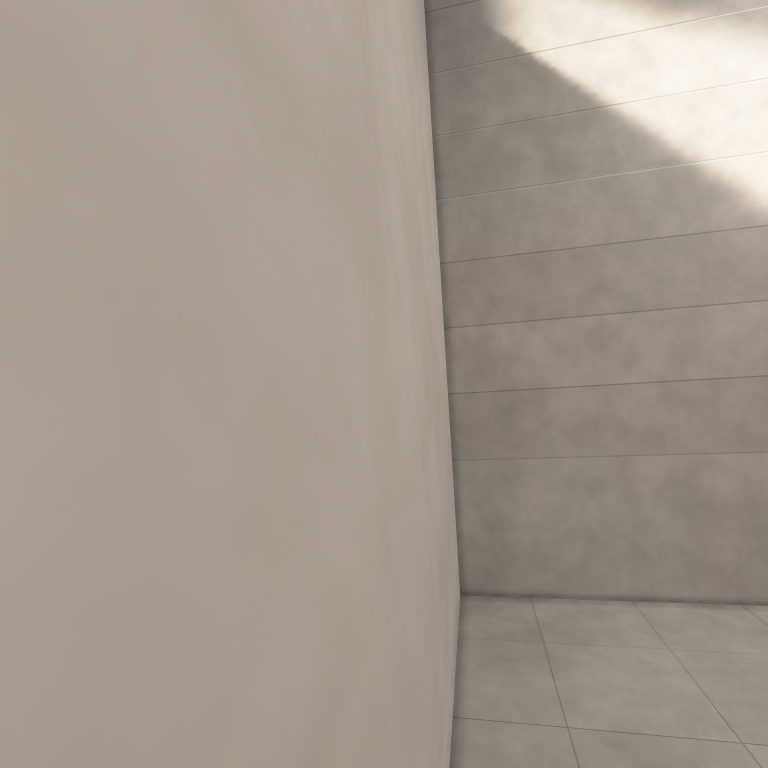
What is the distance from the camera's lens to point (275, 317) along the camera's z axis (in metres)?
0.250

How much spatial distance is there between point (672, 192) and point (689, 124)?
28.9cm

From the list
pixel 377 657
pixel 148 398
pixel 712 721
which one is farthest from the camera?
pixel 712 721

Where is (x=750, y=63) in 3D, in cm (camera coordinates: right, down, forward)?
(149.3, -130.5, 176.5)

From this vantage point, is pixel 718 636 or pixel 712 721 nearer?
pixel 712 721

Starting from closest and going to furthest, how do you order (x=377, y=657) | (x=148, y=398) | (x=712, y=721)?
1. (x=148, y=398)
2. (x=377, y=657)
3. (x=712, y=721)

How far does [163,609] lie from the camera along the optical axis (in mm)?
149

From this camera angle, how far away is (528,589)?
1.874 m

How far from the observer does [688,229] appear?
70.54 inches

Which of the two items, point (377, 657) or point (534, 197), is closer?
point (377, 657)

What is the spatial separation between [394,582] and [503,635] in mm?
1323

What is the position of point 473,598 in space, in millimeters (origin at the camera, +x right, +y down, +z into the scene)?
(391, 938, 1894)

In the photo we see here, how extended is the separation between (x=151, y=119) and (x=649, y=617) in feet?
6.913

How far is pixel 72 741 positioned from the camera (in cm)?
11.4

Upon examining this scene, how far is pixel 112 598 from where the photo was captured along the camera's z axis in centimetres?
12.9

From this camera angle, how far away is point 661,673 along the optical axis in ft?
4.363

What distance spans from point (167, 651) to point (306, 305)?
0.692 feet

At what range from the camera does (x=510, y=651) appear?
148.7cm

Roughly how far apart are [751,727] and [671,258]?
5.191ft

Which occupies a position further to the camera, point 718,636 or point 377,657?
point 718,636

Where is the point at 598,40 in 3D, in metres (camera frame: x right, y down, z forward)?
(0.933, -1.494, 1.885)

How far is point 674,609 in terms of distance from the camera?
1.707 meters

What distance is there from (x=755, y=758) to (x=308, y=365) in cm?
146.4
